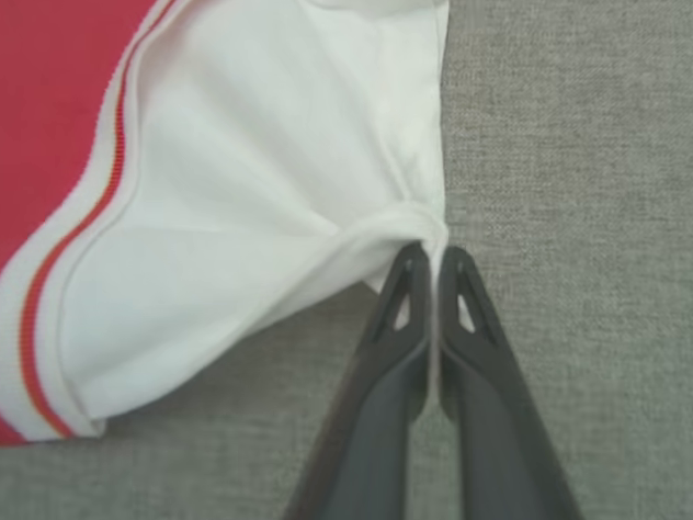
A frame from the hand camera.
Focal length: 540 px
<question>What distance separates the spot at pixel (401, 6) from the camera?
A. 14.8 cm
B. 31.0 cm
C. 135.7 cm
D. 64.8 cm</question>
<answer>A</answer>
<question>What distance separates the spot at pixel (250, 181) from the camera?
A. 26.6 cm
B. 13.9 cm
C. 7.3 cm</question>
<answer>B</answer>
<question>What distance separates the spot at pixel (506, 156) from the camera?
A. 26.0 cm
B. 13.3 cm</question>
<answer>B</answer>
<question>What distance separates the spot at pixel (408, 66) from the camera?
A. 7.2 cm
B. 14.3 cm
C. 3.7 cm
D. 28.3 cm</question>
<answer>B</answer>
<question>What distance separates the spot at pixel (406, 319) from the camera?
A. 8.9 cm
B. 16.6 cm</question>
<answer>A</answer>
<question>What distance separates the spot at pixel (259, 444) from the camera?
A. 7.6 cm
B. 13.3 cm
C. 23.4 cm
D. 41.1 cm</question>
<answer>B</answer>
